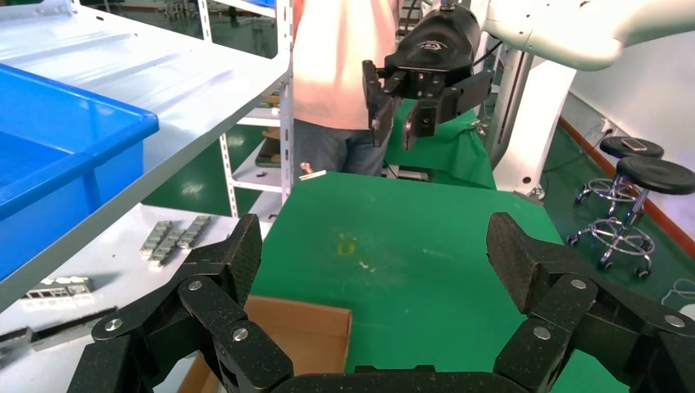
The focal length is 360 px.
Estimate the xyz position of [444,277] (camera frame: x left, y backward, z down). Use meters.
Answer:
(-0.172, -0.641, 0.139)

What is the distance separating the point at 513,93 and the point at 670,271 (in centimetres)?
155.7

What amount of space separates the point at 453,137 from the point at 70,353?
4.547 feet

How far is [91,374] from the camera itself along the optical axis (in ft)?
0.256

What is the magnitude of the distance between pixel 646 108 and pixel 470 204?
10.755 ft

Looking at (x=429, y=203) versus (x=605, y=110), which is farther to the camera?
(x=605, y=110)

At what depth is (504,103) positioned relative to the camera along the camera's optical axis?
1.972 m

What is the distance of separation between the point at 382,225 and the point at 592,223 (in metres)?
2.494

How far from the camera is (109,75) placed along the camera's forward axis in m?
0.550

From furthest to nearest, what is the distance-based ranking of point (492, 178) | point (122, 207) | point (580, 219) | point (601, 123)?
point (601, 123), point (580, 219), point (492, 178), point (122, 207)

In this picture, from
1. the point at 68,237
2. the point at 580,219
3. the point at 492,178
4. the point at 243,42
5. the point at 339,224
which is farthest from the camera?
the point at 243,42

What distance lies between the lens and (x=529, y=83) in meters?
1.842

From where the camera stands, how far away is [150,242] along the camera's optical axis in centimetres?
80.8

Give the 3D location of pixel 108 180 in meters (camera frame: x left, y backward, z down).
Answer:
(0.207, -0.305, -0.017)

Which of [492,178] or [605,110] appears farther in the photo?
[605,110]

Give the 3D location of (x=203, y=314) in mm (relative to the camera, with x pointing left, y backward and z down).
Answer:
(39, -95, 31)

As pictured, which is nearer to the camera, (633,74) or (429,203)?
(429,203)

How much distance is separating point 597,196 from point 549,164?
0.567 meters

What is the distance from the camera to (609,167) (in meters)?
3.249

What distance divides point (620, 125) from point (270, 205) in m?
3.340

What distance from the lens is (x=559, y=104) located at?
184.7 centimetres

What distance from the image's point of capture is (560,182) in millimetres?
3076

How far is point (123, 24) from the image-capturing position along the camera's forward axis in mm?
710
